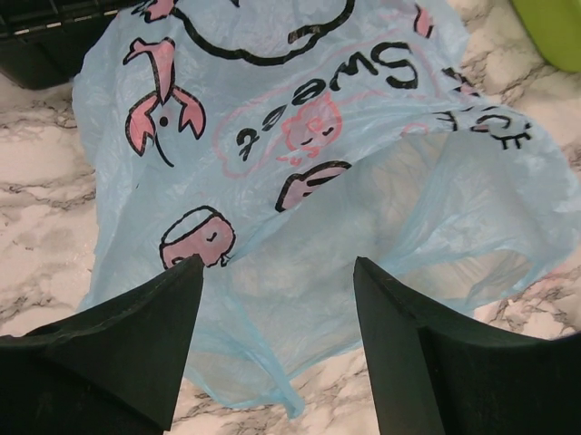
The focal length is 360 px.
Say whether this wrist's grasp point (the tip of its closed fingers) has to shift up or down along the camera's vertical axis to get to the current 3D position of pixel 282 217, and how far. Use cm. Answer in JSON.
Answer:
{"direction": "up", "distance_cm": 2.1}

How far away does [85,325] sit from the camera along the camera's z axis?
0.256 feet

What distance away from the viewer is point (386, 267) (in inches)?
10.43

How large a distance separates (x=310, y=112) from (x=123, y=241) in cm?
13.0

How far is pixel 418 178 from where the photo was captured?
1.243 feet

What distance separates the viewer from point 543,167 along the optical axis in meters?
0.197

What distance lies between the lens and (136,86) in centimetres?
19.2

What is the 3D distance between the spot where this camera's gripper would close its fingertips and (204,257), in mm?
76

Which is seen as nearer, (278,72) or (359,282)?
(359,282)

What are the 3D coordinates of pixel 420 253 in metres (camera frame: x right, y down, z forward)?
(0.090, 0.022, 0.250)

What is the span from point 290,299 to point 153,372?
24.9cm

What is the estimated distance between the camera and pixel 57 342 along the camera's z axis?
0.062 meters

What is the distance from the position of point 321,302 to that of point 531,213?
19.4cm

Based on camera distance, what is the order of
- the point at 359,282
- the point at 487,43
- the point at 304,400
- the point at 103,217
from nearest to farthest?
the point at 359,282, the point at 103,217, the point at 304,400, the point at 487,43

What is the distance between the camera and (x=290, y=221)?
13.79 inches

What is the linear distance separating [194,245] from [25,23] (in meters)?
0.176

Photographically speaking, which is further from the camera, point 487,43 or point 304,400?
point 487,43

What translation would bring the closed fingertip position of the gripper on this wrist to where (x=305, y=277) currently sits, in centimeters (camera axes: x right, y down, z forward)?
(1.9, 3.6, 19.7)

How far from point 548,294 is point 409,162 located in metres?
0.220

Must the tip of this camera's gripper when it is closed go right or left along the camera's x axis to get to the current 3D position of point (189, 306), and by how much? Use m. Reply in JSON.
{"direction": "left", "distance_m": 0.031}

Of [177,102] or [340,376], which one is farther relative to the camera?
[340,376]

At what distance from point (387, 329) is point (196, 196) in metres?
0.149

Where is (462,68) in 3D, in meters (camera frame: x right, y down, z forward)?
(0.198, -0.179, 0.411)

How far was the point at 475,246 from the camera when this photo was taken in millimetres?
244

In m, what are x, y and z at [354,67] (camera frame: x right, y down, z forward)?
(0.036, -0.089, 0.204)

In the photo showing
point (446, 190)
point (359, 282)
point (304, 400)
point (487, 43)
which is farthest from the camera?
point (487, 43)

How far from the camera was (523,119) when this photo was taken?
0.177 m
